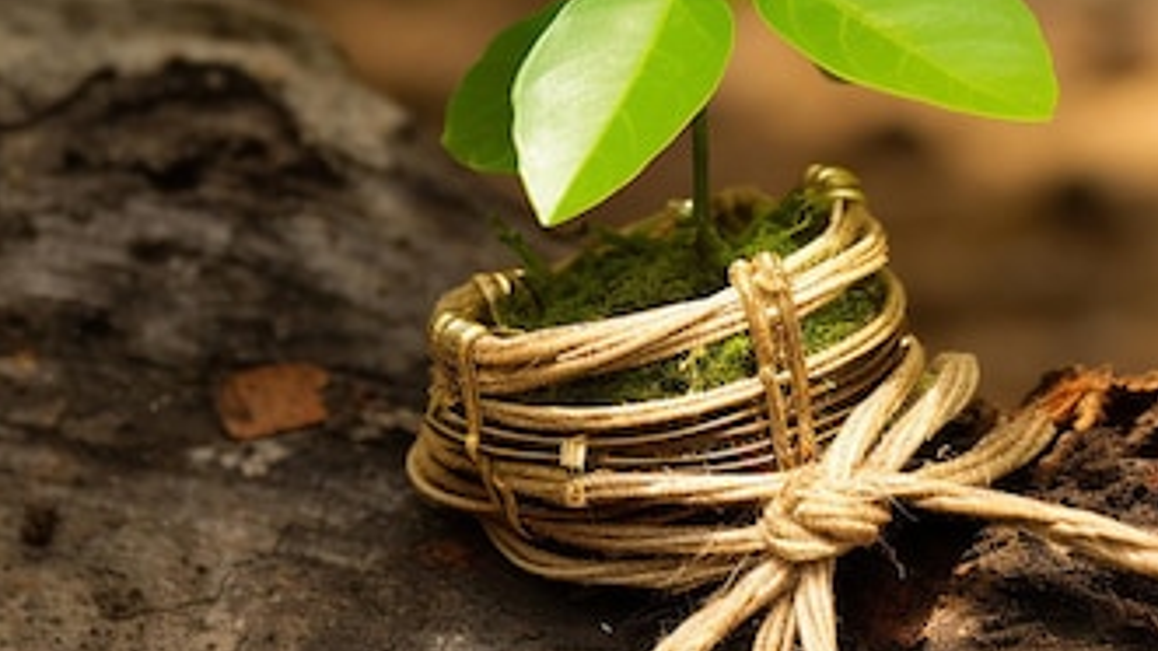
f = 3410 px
### The rope knot at (x=823, y=516) and the woven basket at (x=666, y=439): distance?
23 mm

### What's the distance to the rope knot at (x=823, y=516) from the camera position?
A. 729 mm B. 155 mm C. 260 mm D. 436 mm
D. 436 mm

### Hey, how wide's the woven basket at (x=666, y=439)?
A. 67 mm B. 15 mm C. 32 mm
A. 67 mm

### Is the rope knot at (x=823, y=516) small enough across to fit a 30 mm opening?
A. Yes B. No
A. Yes

